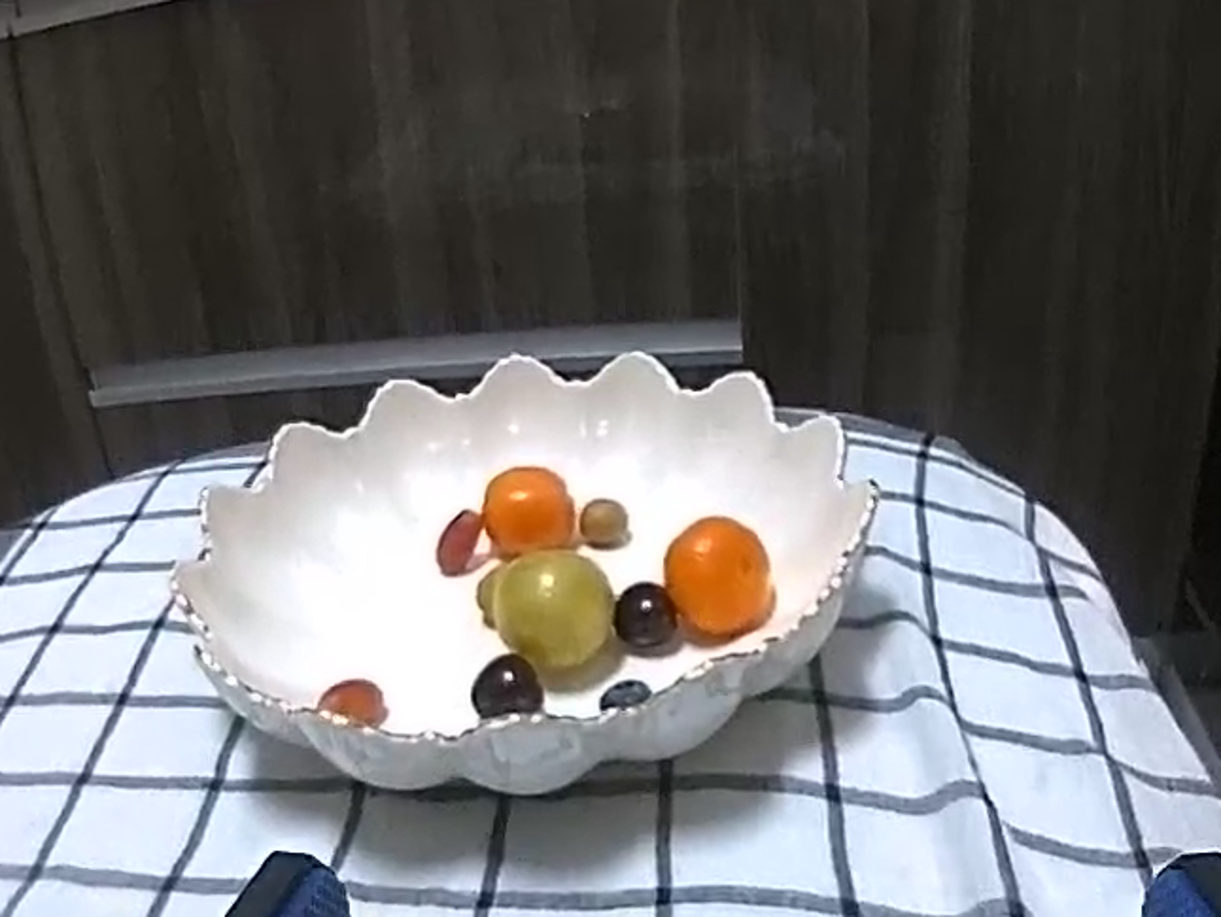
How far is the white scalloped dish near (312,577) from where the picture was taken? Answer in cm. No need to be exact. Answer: 50
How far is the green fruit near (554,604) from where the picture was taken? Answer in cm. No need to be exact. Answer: 44
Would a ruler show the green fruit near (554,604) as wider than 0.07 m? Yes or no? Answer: no
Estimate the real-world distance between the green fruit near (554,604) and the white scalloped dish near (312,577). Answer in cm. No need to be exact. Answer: 14
